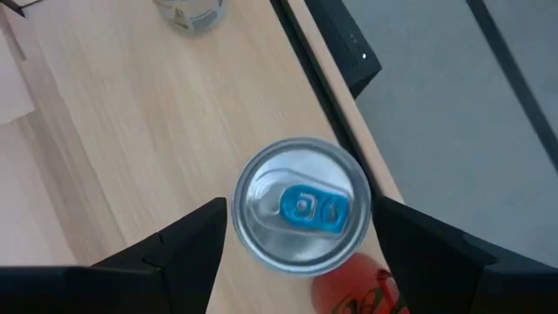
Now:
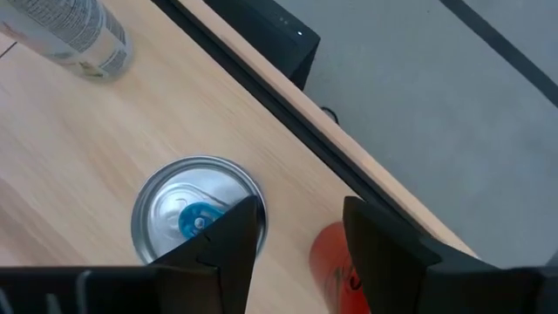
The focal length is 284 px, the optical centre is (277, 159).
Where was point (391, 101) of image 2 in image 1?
[422, 152]
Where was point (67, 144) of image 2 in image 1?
[129, 79]
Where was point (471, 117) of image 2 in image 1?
[493, 196]
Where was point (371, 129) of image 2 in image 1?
[392, 171]
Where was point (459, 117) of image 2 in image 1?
[481, 191]
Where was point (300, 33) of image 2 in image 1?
[364, 56]
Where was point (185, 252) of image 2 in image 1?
on the gripper
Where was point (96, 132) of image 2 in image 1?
[160, 78]
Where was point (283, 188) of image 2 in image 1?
hidden
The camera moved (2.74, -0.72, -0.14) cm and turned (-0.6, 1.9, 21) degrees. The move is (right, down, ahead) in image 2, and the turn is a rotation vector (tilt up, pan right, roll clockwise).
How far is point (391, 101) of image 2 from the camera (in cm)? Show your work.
Same point in image 1: (422, 152)
Lens distortion: small
Corrected for the turn = (422, 152) rotated by (0.6, -1.9, -21) degrees = (398, 100)
Parallax in x = 398 - 391 = 7 px, too small to triangulate
Depth ≈ 113.5 cm
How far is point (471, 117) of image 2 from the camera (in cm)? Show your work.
Same point in image 1: (493, 196)
Lens distortion: small
Corrected for the turn = (493, 196) rotated by (0.6, -1.9, -21) degrees = (477, 116)
Parallax in x = 477 - 471 = 6 px, too small to triangulate
Depth ≈ 114.5 cm
